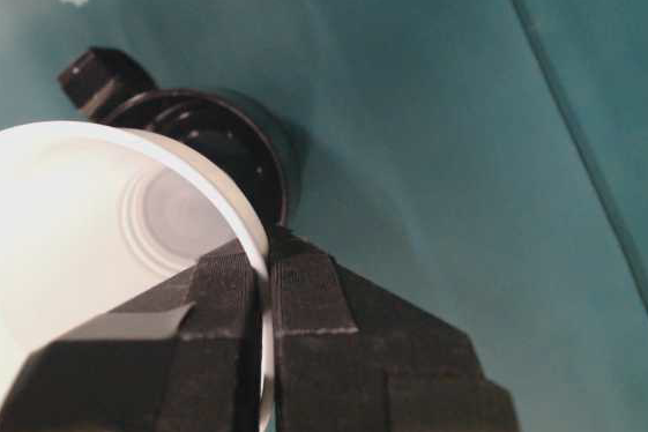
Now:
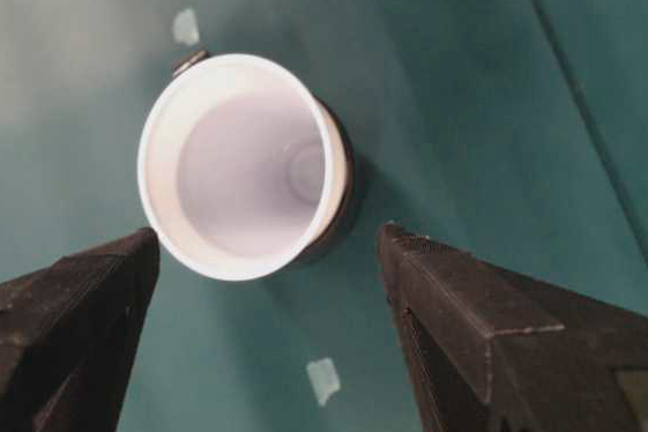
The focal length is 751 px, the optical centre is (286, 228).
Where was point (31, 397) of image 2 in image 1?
on the gripper
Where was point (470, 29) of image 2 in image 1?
out of view
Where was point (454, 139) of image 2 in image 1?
[397, 98]
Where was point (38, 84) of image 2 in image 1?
out of view
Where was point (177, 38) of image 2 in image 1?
out of view
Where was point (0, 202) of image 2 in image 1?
out of view
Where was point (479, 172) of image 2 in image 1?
[427, 134]
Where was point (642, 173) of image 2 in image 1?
[605, 123]
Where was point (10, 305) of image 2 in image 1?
on the gripper
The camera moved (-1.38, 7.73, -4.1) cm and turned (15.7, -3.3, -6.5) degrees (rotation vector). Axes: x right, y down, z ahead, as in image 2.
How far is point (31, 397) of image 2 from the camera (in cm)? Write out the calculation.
Same point in image 1: it moves with the camera, so can't triangulate
Depth ≈ 9.5 cm
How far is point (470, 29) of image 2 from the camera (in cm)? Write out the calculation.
Same point in image 1: out of view, so can't triangulate
Depth ≈ 34.4 cm
